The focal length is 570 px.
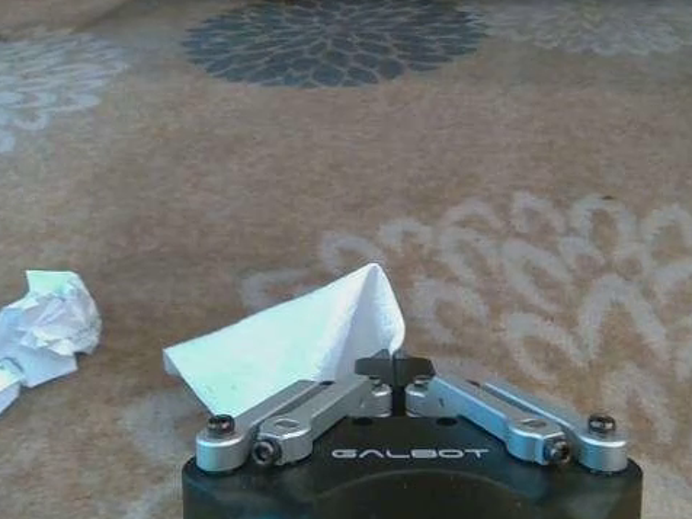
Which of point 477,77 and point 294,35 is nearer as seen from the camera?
point 477,77

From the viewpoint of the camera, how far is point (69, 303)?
283 mm

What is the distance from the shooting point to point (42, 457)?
0.831ft

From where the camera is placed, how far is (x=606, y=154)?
0.425m

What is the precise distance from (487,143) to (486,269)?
0.512 ft

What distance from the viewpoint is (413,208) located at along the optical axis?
38.4 cm

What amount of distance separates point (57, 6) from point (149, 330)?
757mm

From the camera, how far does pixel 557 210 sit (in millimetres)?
373

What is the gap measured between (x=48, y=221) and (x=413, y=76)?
359 millimetres

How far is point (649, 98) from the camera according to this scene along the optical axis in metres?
0.495

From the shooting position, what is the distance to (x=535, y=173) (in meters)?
0.410

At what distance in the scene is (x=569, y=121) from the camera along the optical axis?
1.538 ft

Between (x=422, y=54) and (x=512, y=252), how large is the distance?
0.350 m

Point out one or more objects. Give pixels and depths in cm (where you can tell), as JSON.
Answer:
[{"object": "white folded tissue", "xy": [290, 346]}, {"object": "small crumpled white paper", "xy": [26, 339], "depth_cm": 27.3}]

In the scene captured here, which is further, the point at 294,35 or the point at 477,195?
the point at 294,35

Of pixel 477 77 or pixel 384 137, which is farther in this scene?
pixel 477 77

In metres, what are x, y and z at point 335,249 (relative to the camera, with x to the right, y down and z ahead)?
(-0.007, -0.007, 0.355)

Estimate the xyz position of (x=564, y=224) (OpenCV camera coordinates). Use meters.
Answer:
(0.141, -0.023, 0.361)
